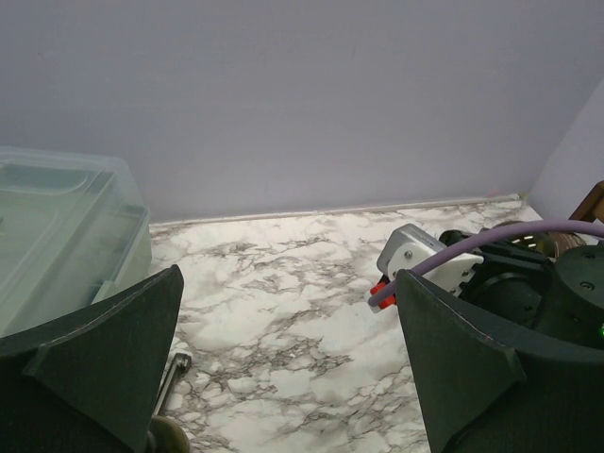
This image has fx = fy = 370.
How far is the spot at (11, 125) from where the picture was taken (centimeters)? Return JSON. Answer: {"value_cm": 55.1}
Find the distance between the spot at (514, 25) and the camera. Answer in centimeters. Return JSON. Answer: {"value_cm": 62.1}
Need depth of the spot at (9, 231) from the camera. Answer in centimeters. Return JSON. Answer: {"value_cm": 39.8}
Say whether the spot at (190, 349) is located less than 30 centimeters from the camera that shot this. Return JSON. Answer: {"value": false}
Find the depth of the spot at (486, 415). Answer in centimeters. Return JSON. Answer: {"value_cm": 7.7}
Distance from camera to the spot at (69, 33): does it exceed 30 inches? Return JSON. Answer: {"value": false}
